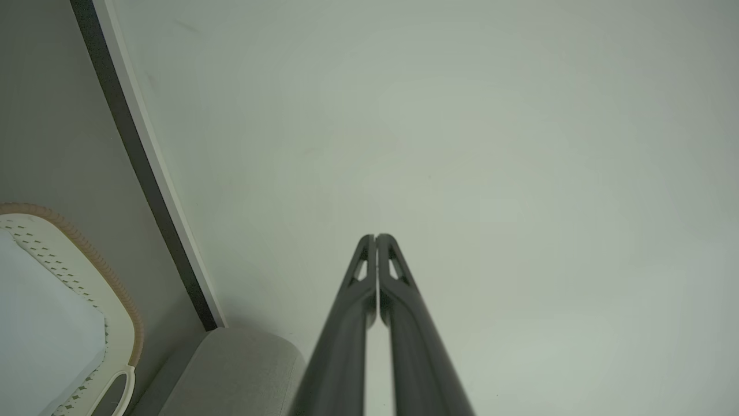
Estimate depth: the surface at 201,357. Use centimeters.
63.8 centimeters
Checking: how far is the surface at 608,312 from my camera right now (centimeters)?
74.3 centimeters
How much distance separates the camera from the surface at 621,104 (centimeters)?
49.7 centimeters
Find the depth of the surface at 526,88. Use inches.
19.4 inches
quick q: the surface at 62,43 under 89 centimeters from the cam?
Yes
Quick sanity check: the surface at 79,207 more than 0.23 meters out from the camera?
Yes
